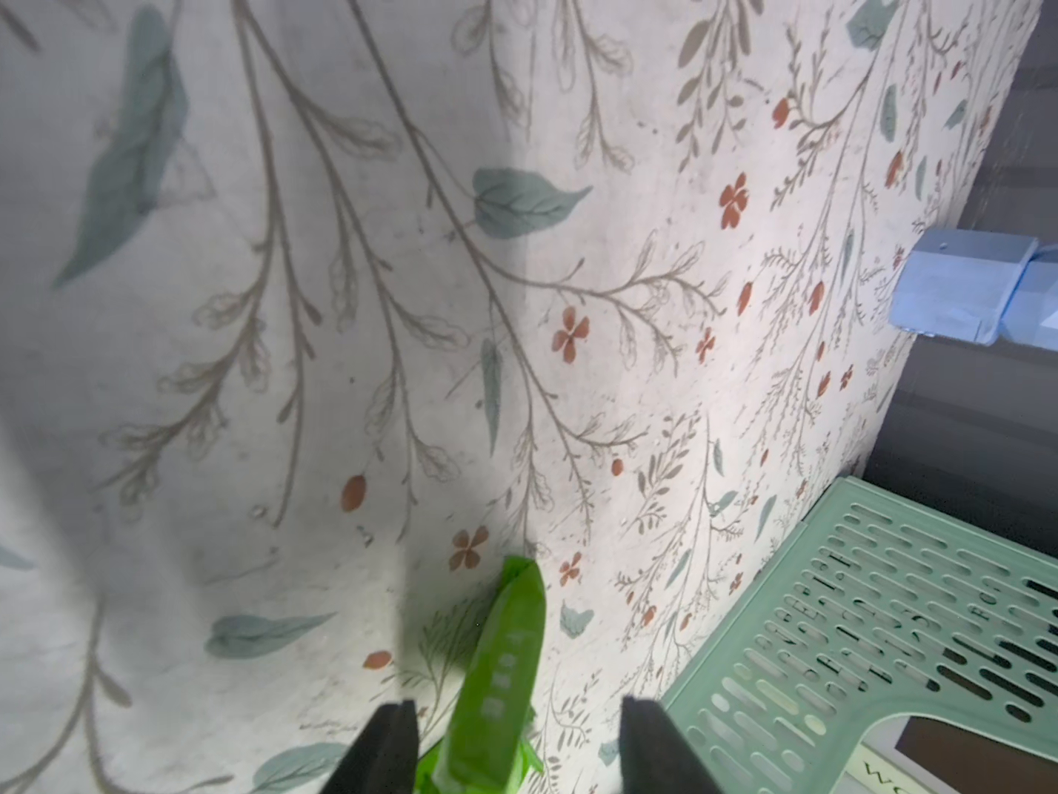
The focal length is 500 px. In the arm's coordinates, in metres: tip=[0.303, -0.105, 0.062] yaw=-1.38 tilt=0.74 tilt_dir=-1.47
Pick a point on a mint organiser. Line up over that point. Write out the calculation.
Mint organiser: pixel (900, 613)
Spot straight below the gripper: (389, 588)
Gap right in the image ≈ 0.291 m
Gap up in the image ≈ -0.153 m
Image right, in the arm's axes = (cos(yaw), sin(yaw)) = (cos(-1.38), sin(-1.38)) = (0.190, -0.982)
Image up, in the arm's axes = (-sin(yaw), cos(yaw)) = (0.982, 0.190)
Move = gap right × image right + gap up × image up = 0.291 × (0.190, -0.982) + (-0.153) × (0.982, 0.190) = (-0.095, -0.315) m
Goal = tip + move = (0.303, -0.105) + (-0.095, -0.315) = (0.208, -0.420) m
Distance to move = √((-0.095)² + (-0.315)²) = 0.329 m
Lined up to begin with (within 0.02 m)? 0.329 ≥ 0.02, so no
